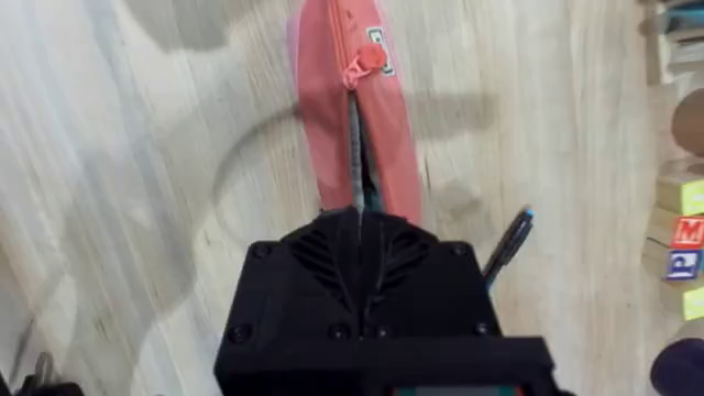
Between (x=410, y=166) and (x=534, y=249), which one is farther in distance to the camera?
(x=534, y=249)

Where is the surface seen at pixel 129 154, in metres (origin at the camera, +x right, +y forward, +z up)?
(-0.199, 0.351, 0.033)

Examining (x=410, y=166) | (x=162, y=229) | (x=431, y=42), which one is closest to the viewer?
(x=410, y=166)

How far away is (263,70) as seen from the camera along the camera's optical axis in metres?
0.339

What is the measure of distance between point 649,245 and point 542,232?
103 mm

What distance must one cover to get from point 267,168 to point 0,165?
231mm

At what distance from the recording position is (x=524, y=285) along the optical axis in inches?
15.48

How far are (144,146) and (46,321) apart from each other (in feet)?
0.669

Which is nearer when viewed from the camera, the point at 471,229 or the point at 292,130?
the point at 292,130

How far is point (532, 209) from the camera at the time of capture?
14.75 inches

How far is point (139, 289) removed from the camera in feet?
1.254

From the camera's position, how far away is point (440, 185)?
366 mm

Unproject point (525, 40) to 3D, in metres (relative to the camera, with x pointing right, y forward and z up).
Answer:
(0.142, 0.340, 0.128)

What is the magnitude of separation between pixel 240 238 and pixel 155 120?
126 mm

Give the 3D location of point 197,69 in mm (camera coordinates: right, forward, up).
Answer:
(-133, 337, 102)

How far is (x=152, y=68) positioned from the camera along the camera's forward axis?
336 millimetres

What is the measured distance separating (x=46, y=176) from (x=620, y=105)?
1.672ft

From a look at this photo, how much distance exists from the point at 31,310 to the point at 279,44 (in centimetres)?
34.5

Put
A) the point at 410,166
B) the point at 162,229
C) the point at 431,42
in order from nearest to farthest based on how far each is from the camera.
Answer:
the point at 410,166, the point at 431,42, the point at 162,229

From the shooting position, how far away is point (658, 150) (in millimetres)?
366

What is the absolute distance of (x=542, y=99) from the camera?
0.352m

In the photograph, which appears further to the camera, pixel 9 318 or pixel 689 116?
pixel 9 318

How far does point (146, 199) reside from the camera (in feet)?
1.186
